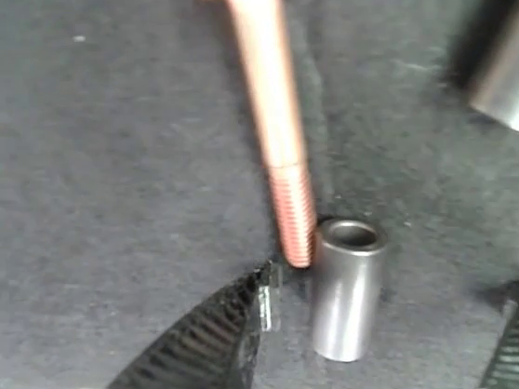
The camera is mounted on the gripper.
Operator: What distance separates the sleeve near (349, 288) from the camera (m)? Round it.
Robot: 0.12 metres
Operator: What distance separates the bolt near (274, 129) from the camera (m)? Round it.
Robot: 0.10 metres
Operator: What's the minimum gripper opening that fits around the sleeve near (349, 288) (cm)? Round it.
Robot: 2 centimetres
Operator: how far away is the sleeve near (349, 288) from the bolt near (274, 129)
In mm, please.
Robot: 47 millimetres
